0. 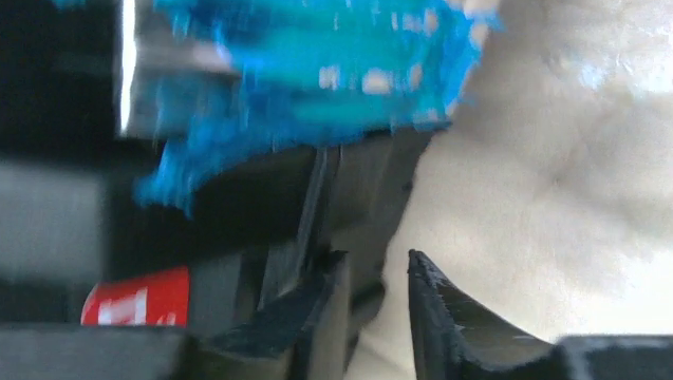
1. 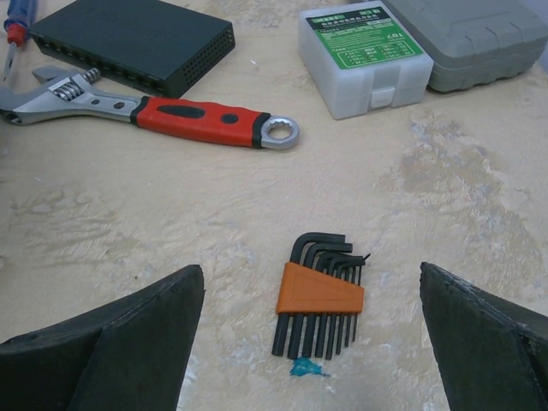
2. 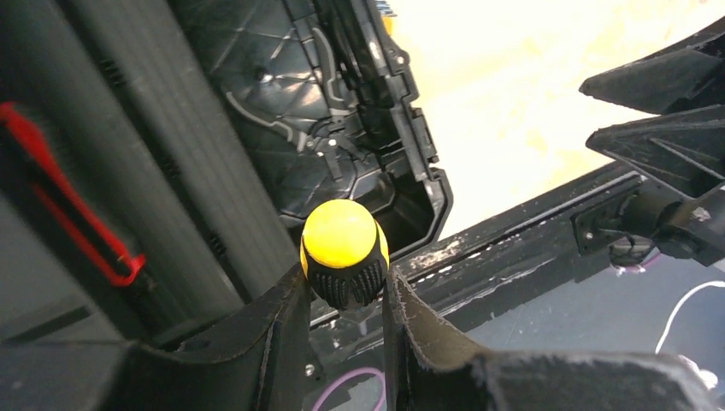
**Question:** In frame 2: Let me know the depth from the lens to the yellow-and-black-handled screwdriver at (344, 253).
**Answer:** 11.7 centimeters

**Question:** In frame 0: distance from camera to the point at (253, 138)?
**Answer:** 9.3 centimeters

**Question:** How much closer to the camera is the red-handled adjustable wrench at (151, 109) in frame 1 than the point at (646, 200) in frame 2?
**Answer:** 21.0 centimeters

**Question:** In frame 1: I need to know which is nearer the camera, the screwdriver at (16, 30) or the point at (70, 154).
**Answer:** the point at (70, 154)

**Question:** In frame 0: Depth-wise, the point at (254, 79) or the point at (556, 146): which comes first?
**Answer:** the point at (254, 79)

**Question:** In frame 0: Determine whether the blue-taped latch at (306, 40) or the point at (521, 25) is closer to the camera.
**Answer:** the blue-taped latch at (306, 40)

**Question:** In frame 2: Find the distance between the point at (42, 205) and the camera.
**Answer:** 20.8 centimeters

